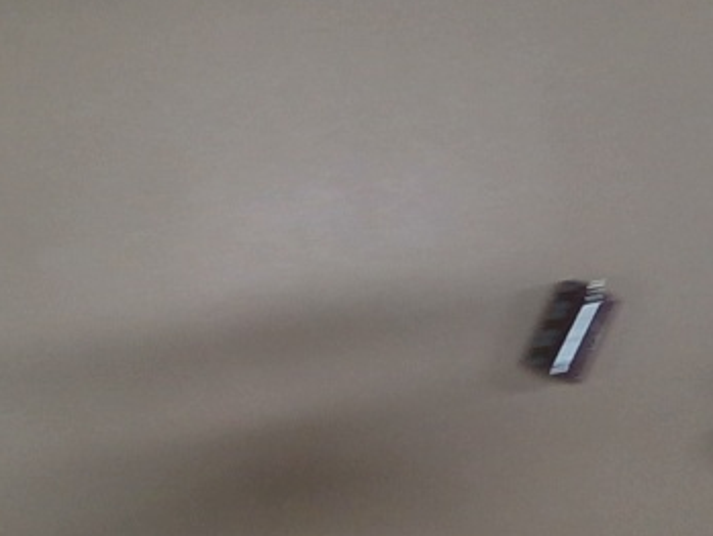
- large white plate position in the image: no large white plate in this image
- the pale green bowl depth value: no pale green bowl in this image
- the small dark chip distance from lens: 41.9 centimetres
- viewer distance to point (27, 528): 42.4 centimetres
